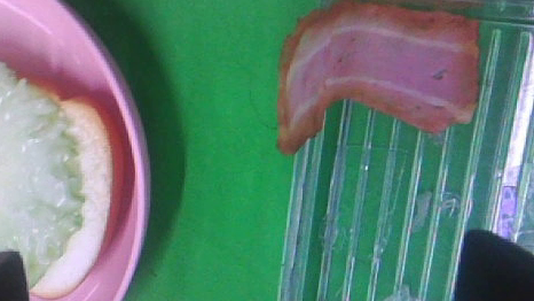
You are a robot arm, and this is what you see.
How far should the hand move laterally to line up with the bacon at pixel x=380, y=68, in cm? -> Roughly 6.4cm to the right.
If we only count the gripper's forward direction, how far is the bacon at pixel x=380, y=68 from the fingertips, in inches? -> Still 5.1in.
